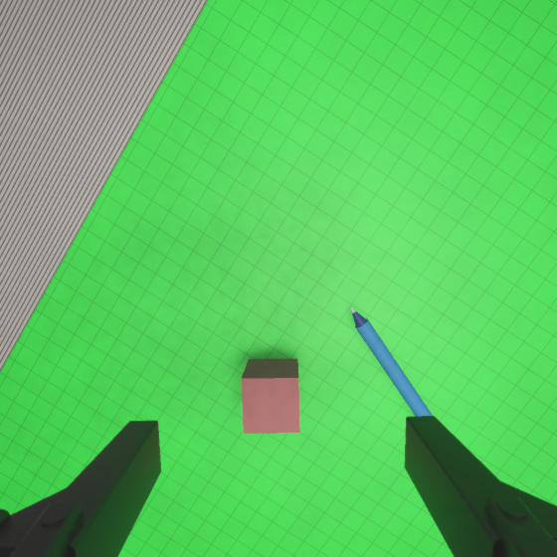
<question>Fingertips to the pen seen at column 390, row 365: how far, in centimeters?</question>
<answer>Around 13.4 centimeters to the pen seen at column 390, row 365.</answer>
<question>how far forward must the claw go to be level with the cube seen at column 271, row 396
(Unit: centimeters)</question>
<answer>About 9.1 centimeters, forward only.</answer>
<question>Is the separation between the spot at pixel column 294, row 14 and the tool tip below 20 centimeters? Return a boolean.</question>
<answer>false</answer>
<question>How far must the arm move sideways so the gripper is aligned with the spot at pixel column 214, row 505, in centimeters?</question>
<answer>That's 4.7 centimeters left.</answer>
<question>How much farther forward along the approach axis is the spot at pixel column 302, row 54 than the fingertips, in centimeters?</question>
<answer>About 12.8 centimeters along the axis.</answer>
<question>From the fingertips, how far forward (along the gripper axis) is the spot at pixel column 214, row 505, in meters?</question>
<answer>Approx. 0.125 meters.</answer>
